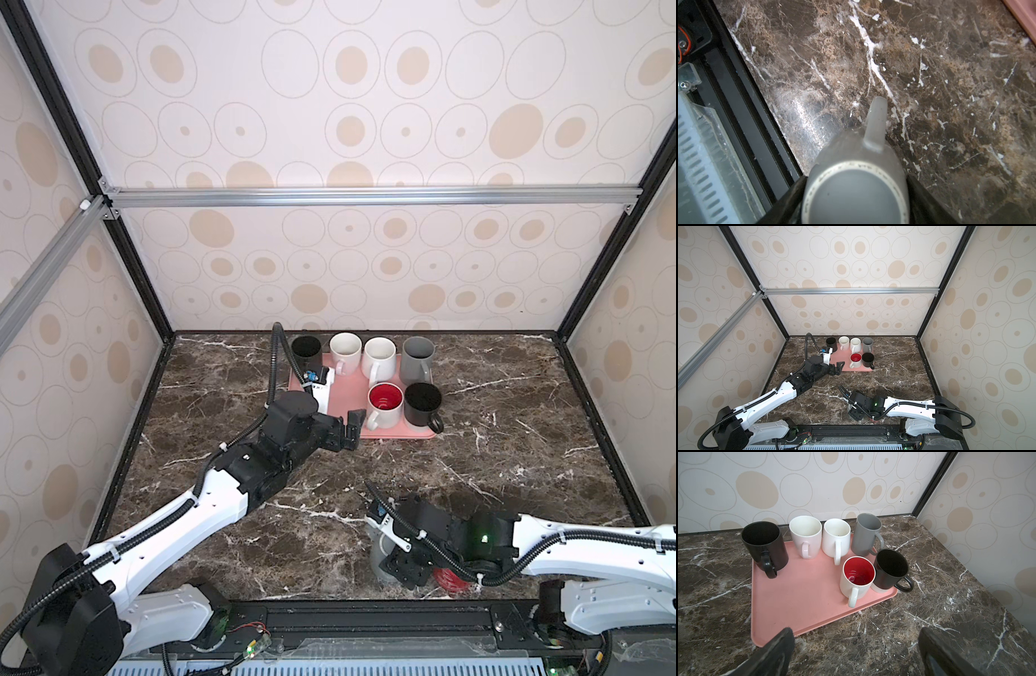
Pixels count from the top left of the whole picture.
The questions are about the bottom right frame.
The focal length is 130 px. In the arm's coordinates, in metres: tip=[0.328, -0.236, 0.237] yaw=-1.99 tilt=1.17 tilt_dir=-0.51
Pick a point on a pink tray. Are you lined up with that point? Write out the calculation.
Pink tray: pixel (794, 603)
Spot straight below the gripper: (830, 662)
Error right in the image: about -0.103 m
Error up in the image: about 0.109 m
Image right, in the arm's axes = (cos(yaw), sin(yaw)) = (cos(-1.99), sin(-1.99)) = (-0.407, -0.913)
Image up, in the arm's axes = (-sin(yaw), cos(yaw)) = (0.913, -0.407)
Move = error right * image right + error up * image up = -0.103 * (-0.407, -0.913) + 0.109 * (0.913, -0.407) = (0.141, 0.050) m
Target = tip + move = (0.328, -0.236) + (0.141, 0.050) = (0.469, -0.186) m
Length of the move = sqrt(0.141^2 + 0.050^2) = 0.150 m
Lined up (within 0.02 m)? 0.150 >= 0.02, so no
